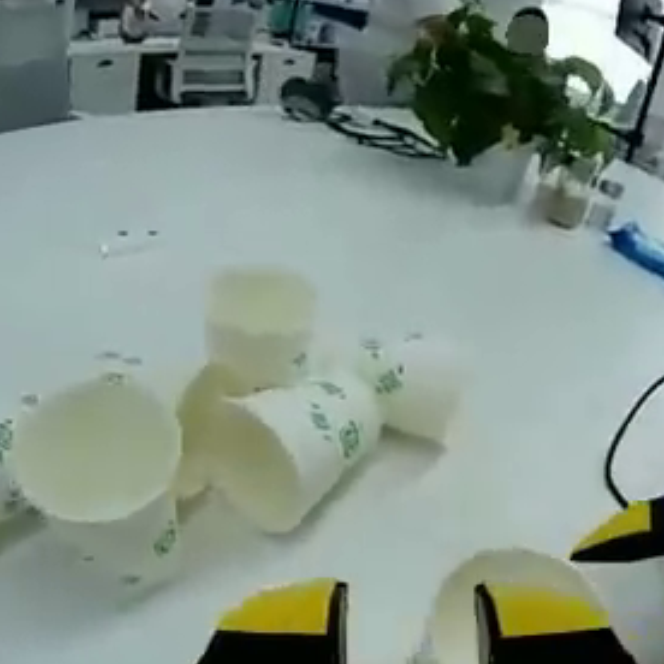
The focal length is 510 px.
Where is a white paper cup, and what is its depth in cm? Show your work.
Position in the image: (261, 316)
Endpoints: (208, 327), (311, 327)
Apparent span = 311 − 208 = 103 px
True span ≈ 5.6 cm
Depth = focal length × true span ÷ apparent span = 510 × 5.6 ÷ 103 = 27.7 cm
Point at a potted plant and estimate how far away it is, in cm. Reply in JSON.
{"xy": [496, 104], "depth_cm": 70.9}
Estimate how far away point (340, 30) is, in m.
4.705
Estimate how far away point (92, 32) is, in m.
3.277
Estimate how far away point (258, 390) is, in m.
0.272
